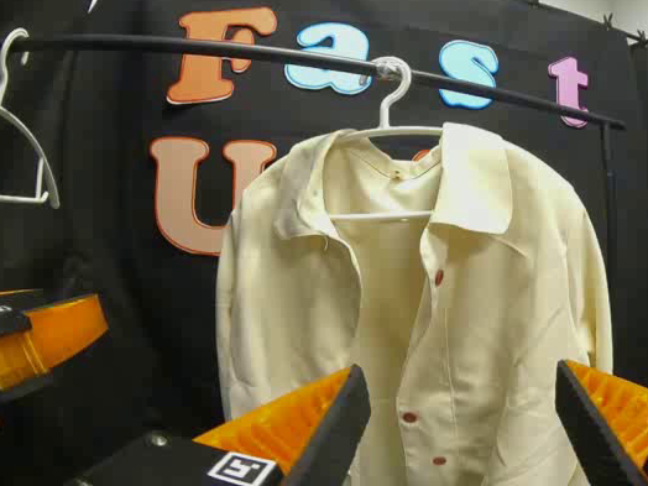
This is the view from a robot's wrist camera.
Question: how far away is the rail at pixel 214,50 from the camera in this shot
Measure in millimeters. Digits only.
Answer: 366

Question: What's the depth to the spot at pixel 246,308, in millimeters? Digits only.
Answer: 443

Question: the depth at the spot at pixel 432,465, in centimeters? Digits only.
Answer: 41.4

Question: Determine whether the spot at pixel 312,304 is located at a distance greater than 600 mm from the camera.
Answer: no

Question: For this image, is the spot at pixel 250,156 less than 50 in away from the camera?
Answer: yes

